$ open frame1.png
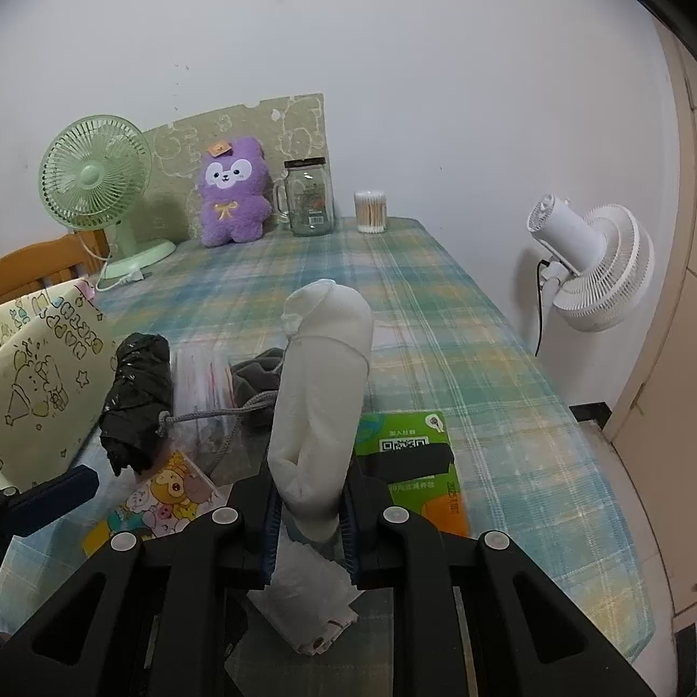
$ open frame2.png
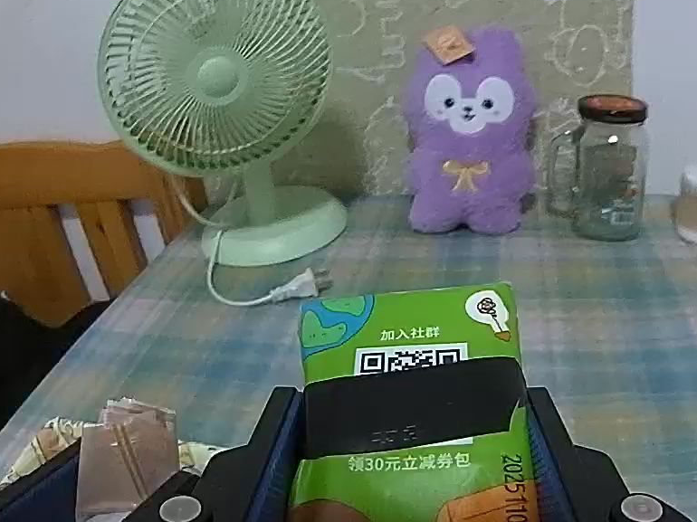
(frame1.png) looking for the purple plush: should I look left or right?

Left

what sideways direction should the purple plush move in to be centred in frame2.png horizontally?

Left

